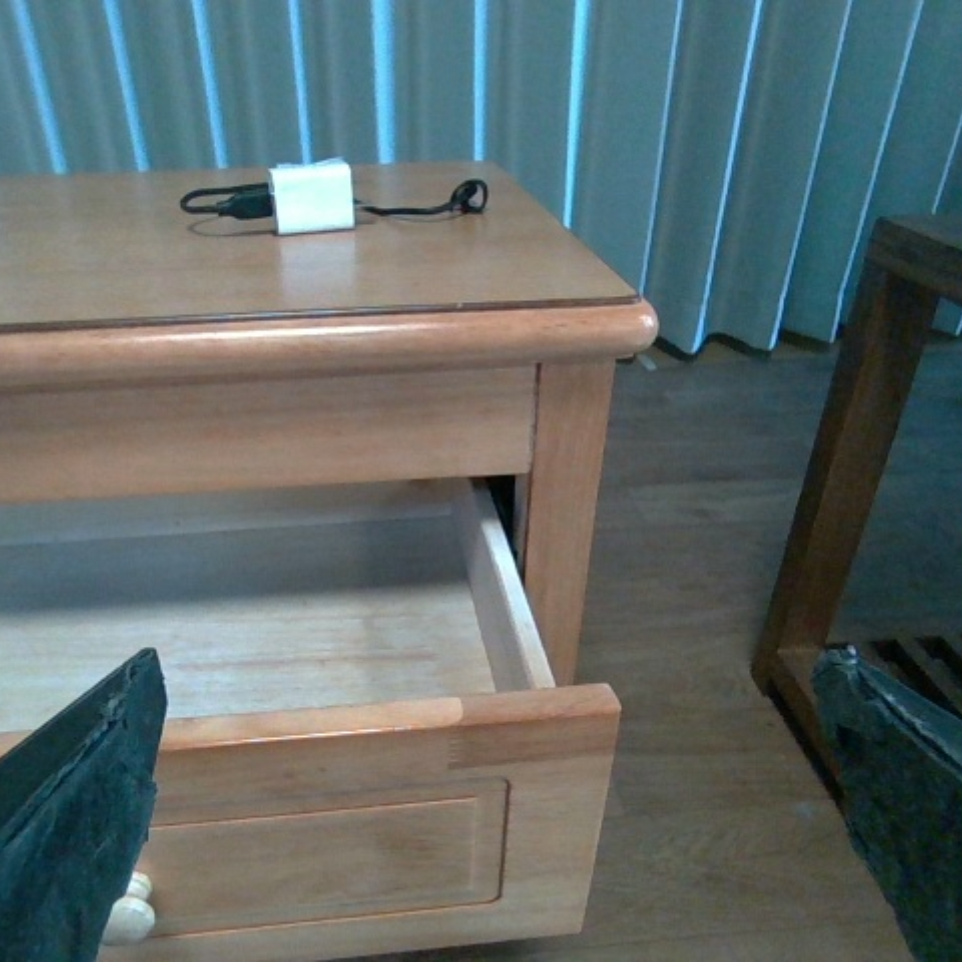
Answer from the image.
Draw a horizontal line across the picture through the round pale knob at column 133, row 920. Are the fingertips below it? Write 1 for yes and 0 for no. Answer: 0.
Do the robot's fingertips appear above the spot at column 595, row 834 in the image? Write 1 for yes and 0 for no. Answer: 1.
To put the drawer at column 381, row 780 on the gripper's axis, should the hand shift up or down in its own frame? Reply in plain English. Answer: For pointing at the drawer at column 381, row 780, the required vertical shift in the gripper's frame is down.
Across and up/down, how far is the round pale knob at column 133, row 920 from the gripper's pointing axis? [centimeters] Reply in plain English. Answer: In the tool frame, pointing the fingers straight at the round pale knob at column 133, row 920 calls for a shift of 10.9 cm left and 20.7 cm down.
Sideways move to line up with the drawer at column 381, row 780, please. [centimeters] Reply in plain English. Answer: The arm's lateral step to align the jaws with the drawer at column 381, row 780 is 1.9 cm left.
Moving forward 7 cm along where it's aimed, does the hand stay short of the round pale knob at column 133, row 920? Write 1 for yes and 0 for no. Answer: 1
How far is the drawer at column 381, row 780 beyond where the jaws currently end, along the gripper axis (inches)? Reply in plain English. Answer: To be level with the drawer at column 381, row 780, the gripper must still advance 4.7 in.
